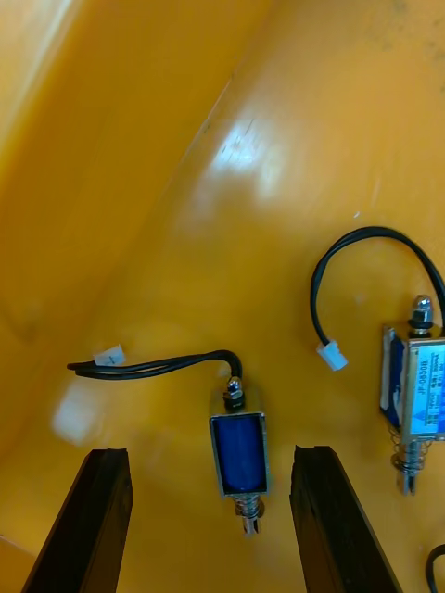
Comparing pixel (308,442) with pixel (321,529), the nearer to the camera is pixel (321,529).
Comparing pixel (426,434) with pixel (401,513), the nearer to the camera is pixel (426,434).
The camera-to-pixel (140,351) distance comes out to 112 millimetres.
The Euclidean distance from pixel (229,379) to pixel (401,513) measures 79 millimetres.
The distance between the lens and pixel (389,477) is 118 millimetres.
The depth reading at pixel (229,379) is 104 millimetres.
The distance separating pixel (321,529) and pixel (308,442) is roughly 41 millimetres.
